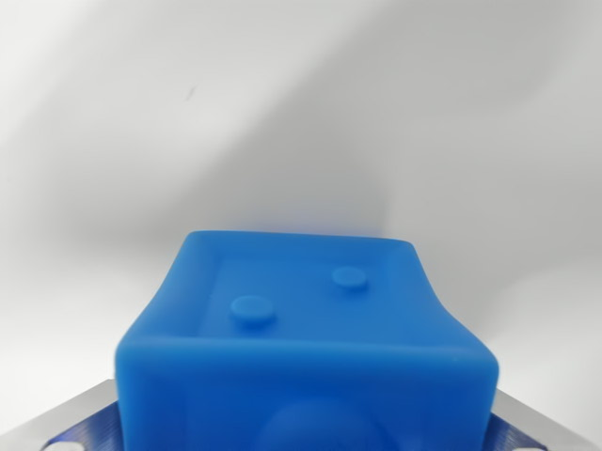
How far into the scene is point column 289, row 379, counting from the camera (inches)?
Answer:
2.8 in
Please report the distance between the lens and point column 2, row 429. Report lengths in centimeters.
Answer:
13.9 cm
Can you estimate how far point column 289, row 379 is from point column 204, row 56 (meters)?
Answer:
0.074 m
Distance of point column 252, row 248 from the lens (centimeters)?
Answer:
10.3 cm
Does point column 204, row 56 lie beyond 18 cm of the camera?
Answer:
no
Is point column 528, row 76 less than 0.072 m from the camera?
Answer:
no
